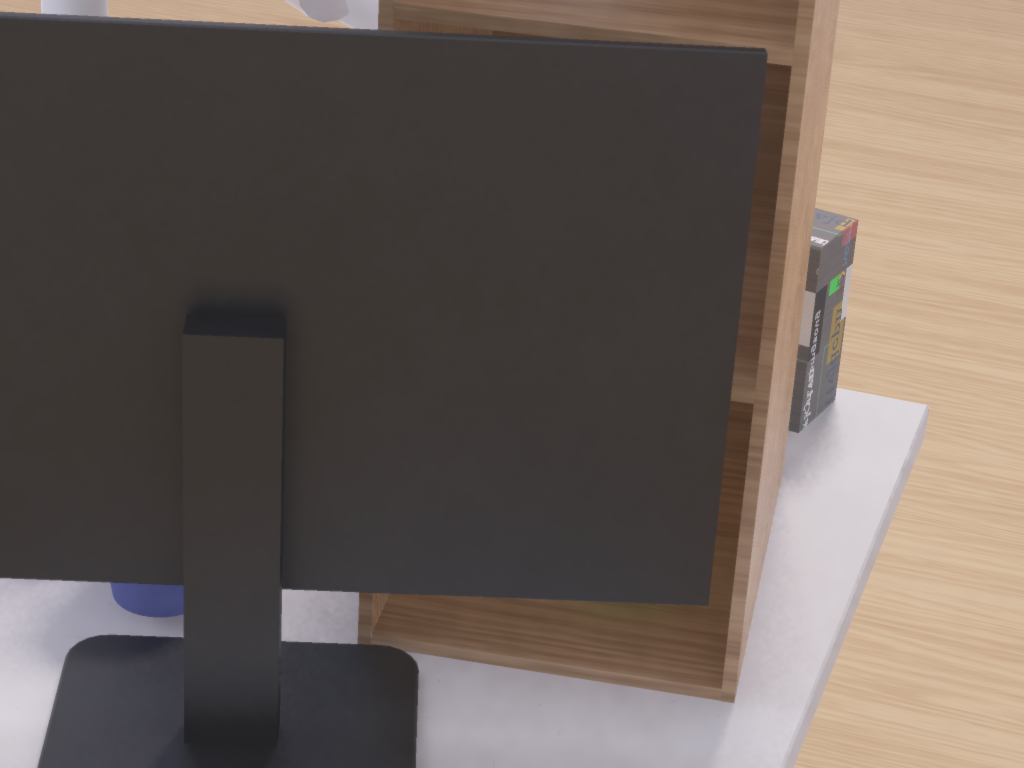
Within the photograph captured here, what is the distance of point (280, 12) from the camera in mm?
4600

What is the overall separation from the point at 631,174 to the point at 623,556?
0.788ft

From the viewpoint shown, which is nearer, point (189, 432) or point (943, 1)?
point (189, 432)

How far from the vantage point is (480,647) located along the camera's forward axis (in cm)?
161.0

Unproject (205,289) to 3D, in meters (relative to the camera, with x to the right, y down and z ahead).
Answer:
(-0.168, -0.052, 1.392)

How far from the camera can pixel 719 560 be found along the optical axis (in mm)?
1722

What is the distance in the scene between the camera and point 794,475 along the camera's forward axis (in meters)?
1.852

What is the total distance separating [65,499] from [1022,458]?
200.6 cm

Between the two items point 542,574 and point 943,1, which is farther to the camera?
point 943,1

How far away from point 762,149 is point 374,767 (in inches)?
20.93

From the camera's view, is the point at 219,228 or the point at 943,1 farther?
the point at 943,1

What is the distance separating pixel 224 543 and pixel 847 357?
83.92 inches

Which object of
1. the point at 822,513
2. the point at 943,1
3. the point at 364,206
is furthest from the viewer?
the point at 943,1

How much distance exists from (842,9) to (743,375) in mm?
3398

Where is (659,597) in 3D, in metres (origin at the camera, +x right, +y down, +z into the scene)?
(0.087, 0.125, 1.488)

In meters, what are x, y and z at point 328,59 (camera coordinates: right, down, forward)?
(-0.097, -0.171, 1.332)

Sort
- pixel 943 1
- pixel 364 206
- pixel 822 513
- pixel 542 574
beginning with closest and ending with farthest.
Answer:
1. pixel 364 206
2. pixel 542 574
3. pixel 822 513
4. pixel 943 1

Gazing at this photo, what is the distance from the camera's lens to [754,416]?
1494 mm

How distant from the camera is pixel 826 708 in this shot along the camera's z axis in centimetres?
271.3

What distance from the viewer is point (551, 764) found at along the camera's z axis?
1.518 metres

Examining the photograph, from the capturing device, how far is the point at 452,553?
147.2 centimetres

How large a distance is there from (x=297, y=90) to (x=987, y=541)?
1872mm

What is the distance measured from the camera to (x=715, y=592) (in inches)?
66.33
